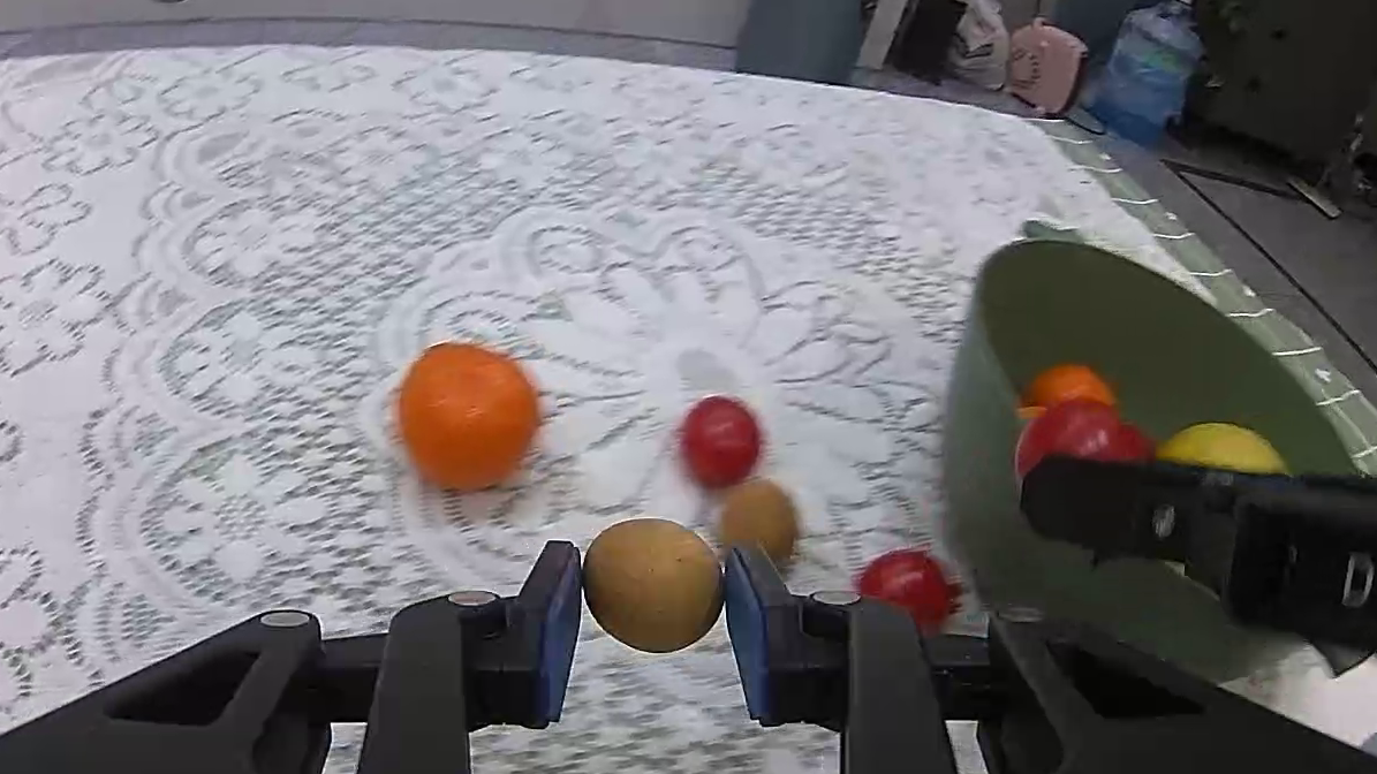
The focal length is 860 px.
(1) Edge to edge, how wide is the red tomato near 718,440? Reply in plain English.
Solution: The red tomato near 718,440 is roughly 1.1 in across.
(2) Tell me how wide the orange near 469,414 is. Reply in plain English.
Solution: The span of the orange near 469,414 from edge to edge is 1.7 in.
